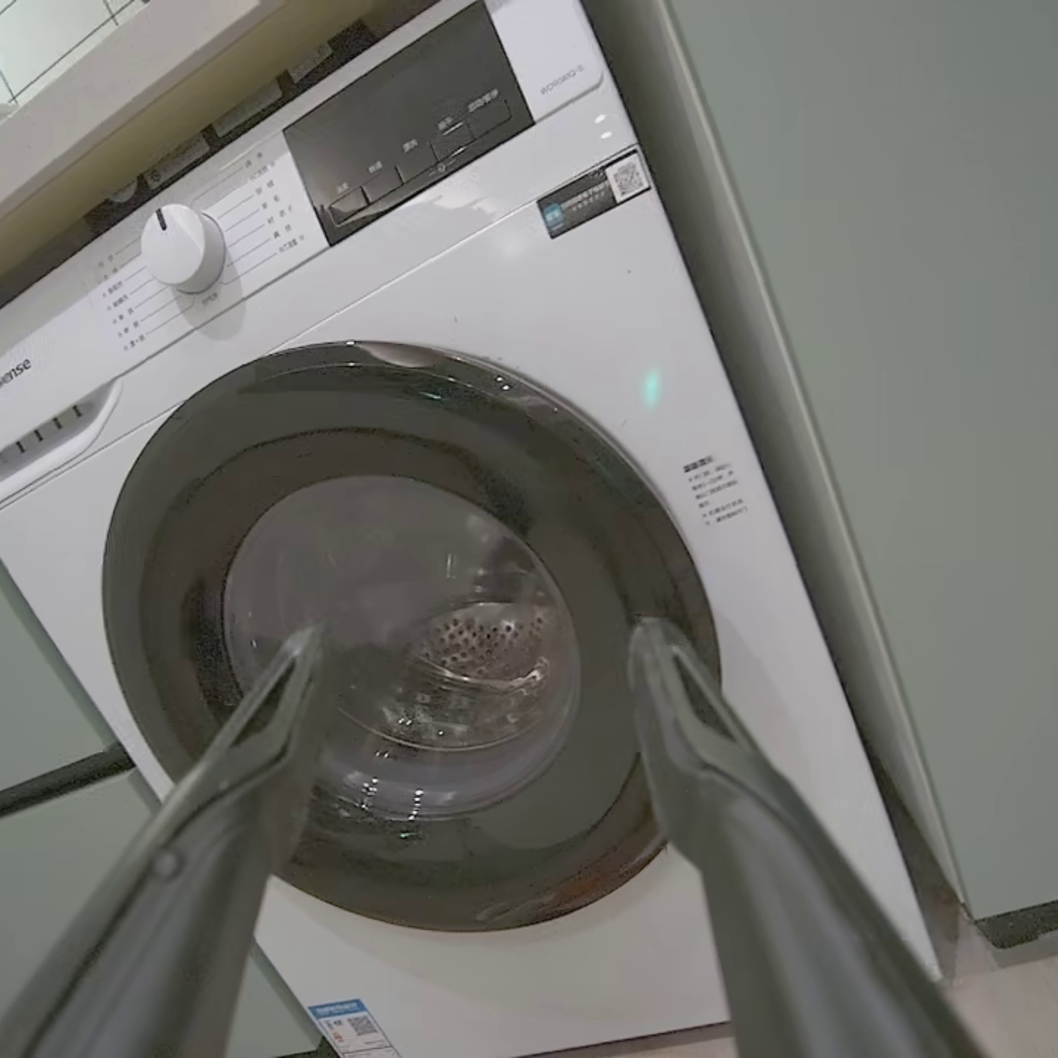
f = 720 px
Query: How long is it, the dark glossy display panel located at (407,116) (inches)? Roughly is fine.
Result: 6 inches
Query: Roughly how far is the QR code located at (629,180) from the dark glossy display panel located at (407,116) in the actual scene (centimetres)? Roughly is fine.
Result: 15 centimetres
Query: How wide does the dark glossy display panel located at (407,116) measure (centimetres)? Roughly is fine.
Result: 8 centimetres
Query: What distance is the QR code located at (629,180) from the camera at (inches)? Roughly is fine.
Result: 17 inches
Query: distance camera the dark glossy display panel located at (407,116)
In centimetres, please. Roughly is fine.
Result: 46 centimetres
